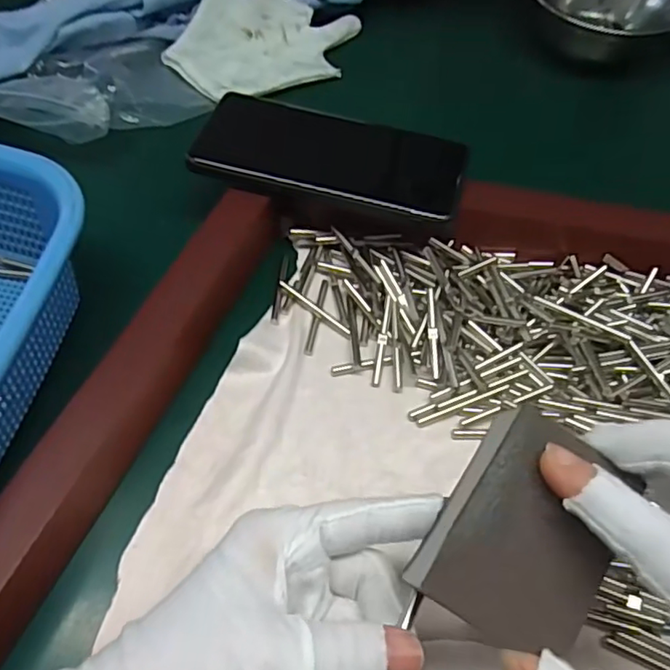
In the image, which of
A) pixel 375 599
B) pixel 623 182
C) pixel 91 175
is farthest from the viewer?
pixel 623 182

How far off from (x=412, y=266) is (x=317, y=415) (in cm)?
11.3

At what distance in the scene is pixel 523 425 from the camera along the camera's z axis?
0.189 meters

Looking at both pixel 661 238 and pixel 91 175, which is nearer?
pixel 661 238

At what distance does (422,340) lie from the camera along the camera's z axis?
33.4 cm

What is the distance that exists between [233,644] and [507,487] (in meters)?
0.097

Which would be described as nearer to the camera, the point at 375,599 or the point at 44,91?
the point at 375,599

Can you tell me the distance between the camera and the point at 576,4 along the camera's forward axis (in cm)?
51.5

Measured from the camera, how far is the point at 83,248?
453 millimetres

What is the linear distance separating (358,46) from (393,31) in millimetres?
45

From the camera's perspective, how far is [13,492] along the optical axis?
238 millimetres

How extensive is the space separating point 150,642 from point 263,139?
289mm

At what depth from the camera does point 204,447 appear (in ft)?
0.960

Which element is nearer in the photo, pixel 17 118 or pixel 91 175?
pixel 17 118

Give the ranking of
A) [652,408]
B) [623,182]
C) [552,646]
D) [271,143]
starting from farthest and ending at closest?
1. [623,182]
2. [271,143]
3. [652,408]
4. [552,646]

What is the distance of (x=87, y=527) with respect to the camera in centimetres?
26.5

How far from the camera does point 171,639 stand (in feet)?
0.578

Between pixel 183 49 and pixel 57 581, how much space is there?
402mm

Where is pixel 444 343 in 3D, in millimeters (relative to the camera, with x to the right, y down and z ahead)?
(61, 5, 327)

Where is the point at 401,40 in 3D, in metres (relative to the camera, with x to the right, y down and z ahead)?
(0.056, -0.250, 0.520)

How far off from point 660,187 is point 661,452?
43.2 centimetres

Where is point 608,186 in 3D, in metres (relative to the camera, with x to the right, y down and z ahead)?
(0.242, -0.130, 0.536)

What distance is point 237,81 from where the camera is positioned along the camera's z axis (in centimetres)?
46.1
